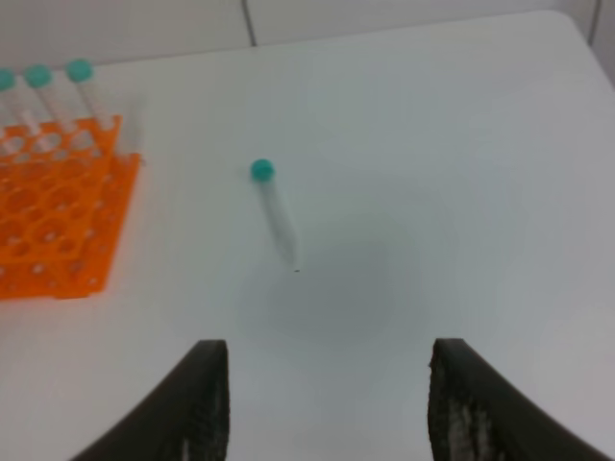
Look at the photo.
Question: between the rack and point <172, 99> which is further from camera
Answer: Point <172, 99>.

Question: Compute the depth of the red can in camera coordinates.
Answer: I'd need a view that shows the red can, and this one doesn't.

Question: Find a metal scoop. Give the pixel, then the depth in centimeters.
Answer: I'd need a view that shows the metal scoop, and this one doesn't.

